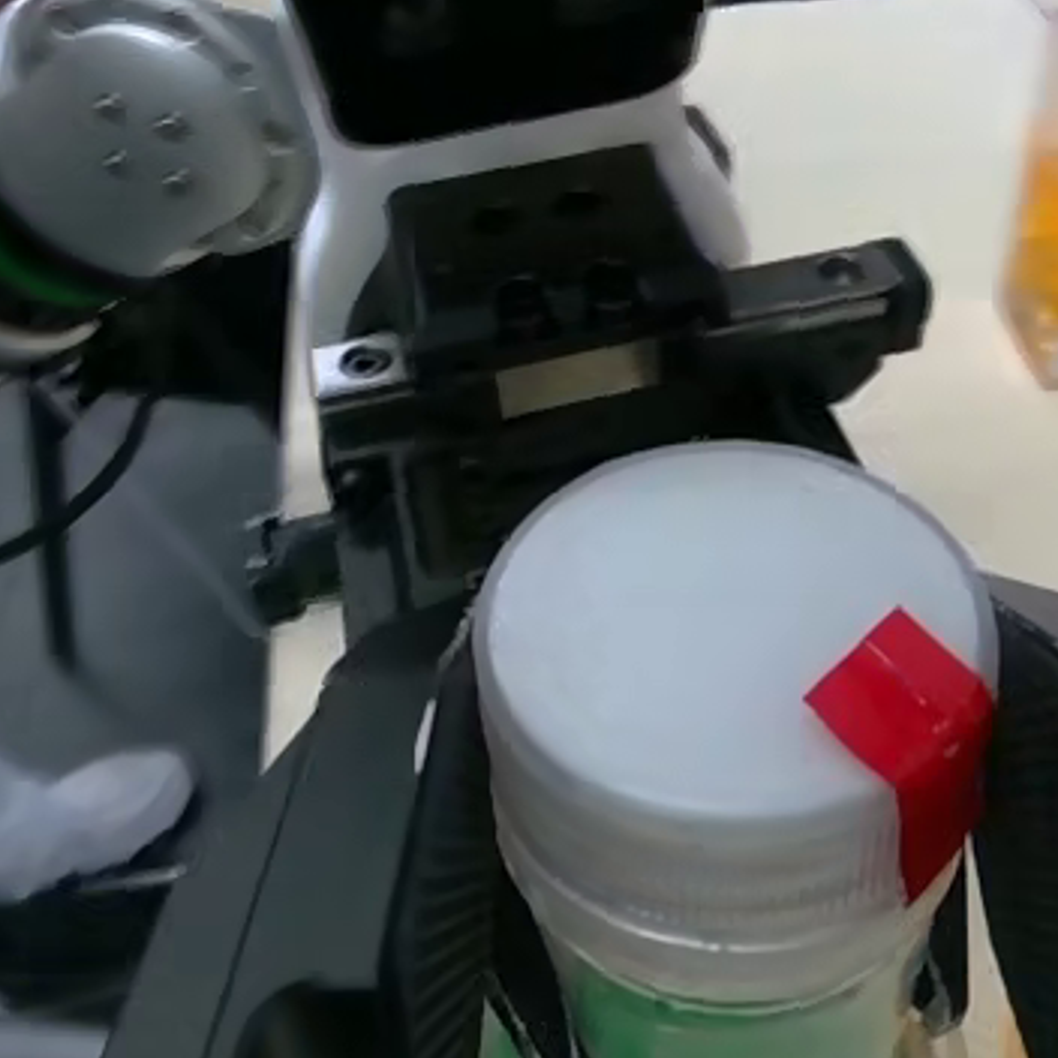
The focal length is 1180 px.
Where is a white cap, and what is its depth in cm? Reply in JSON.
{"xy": [698, 840], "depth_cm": 7.2}
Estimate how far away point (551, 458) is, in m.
0.133
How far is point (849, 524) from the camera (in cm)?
8.8
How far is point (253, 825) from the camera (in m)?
0.065
